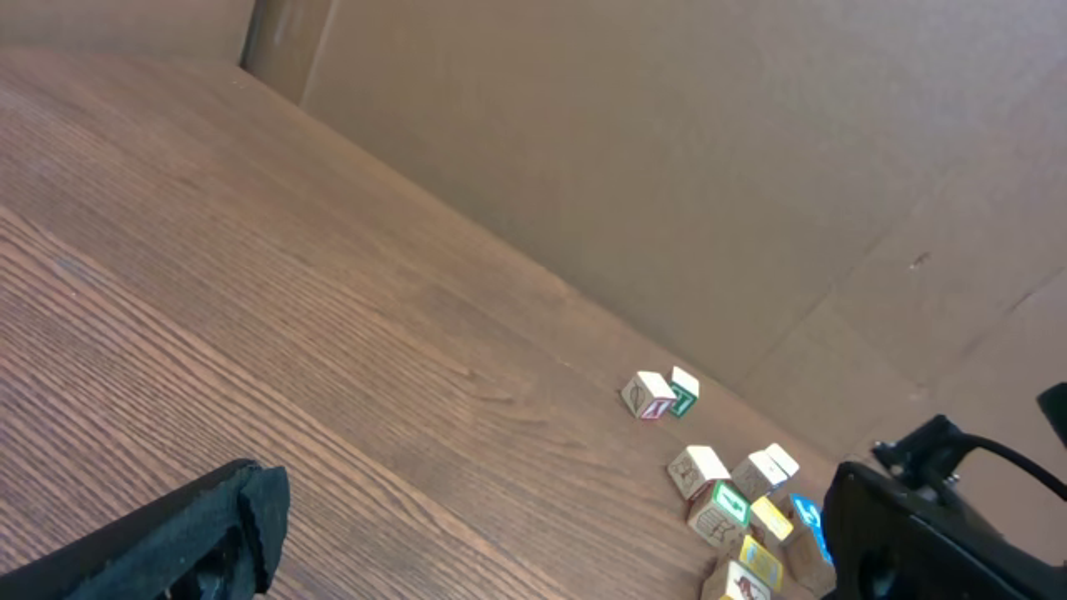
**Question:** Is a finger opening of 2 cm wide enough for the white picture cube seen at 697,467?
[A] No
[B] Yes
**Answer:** A

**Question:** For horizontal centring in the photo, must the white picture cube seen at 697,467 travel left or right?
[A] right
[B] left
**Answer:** B

